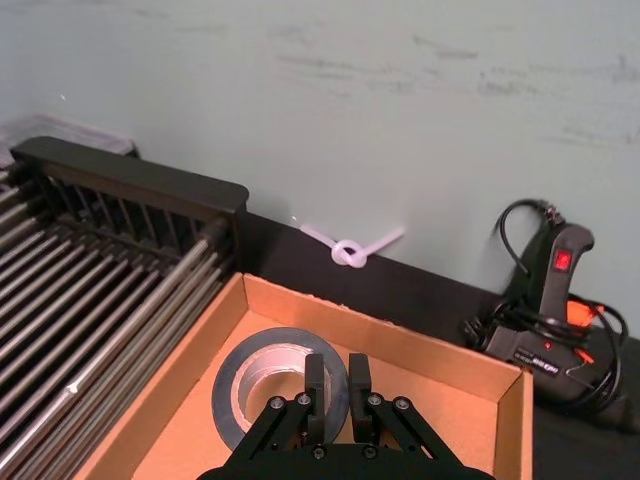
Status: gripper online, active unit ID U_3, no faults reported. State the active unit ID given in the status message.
U_3
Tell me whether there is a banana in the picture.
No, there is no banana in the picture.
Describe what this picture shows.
A black two-fingered gripper is over an open cardboard box holding a roll of grey tape, with metal rollers on the left, a pink knotted object behind the box, and a black handheld tool with a red switch and a coiled cable on the right.
Is pixel <72, 282> at a shallower depth than the brown box at pixel <420, 350>?
no
